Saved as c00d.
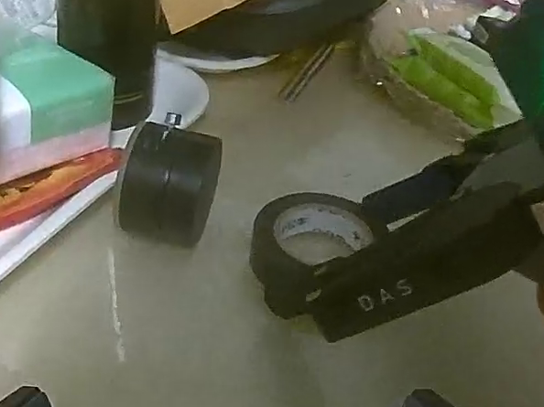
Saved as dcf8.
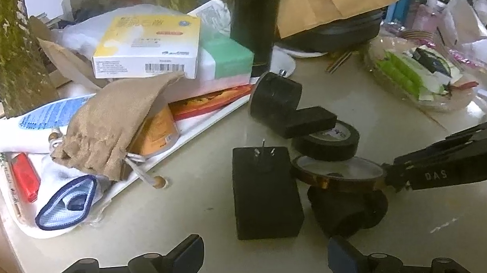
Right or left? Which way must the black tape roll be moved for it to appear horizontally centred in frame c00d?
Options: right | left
right
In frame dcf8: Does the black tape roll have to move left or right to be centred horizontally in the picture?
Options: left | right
left
